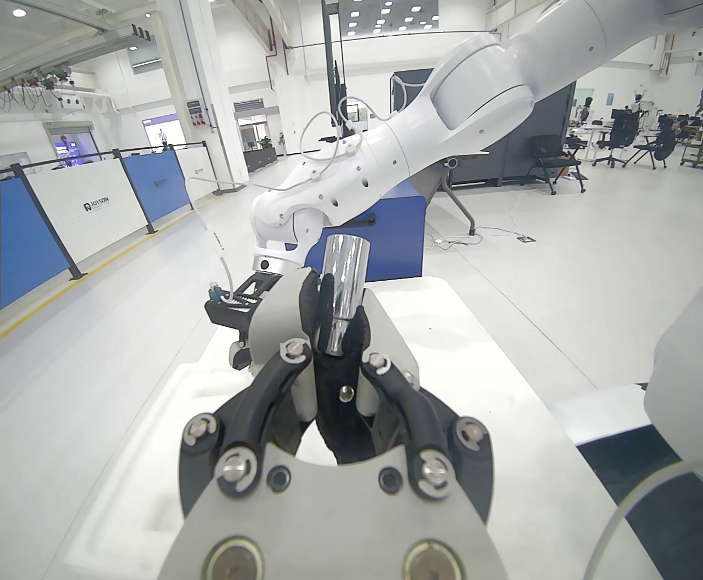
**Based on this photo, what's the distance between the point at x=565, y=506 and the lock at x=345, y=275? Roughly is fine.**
roughly 37 cm

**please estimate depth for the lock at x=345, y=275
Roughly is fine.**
roughly 12 cm

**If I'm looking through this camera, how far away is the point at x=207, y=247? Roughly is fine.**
roughly 306 cm

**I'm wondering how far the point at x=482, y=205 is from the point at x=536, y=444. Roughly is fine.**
roughly 368 cm

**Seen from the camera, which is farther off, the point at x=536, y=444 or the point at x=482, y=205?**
the point at x=482, y=205

